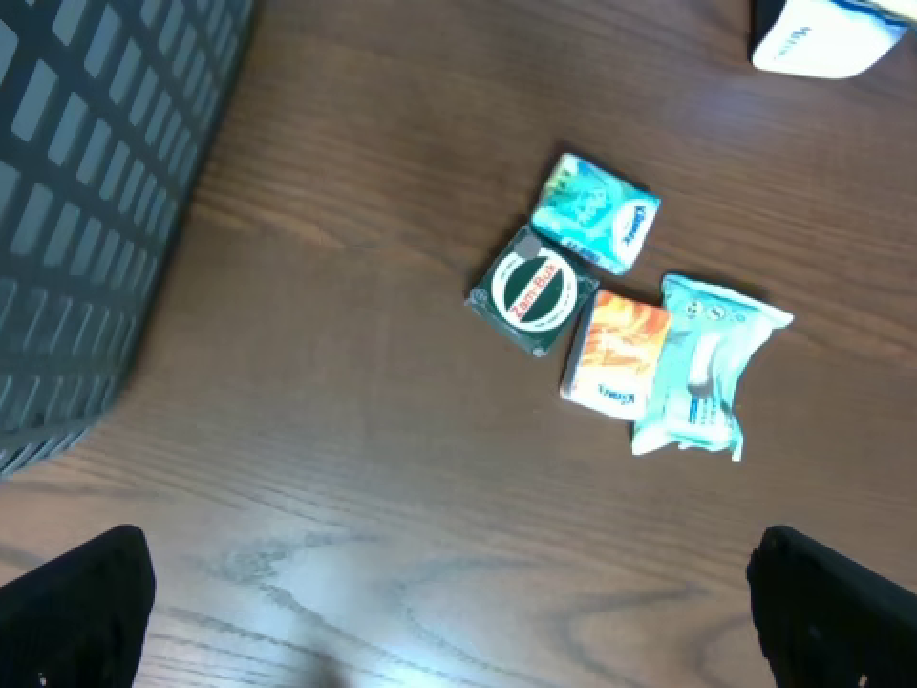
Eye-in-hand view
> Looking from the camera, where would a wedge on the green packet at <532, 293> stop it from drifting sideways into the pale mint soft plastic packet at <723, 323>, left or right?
right
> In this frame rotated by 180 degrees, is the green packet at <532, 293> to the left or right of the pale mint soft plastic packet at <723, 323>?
right
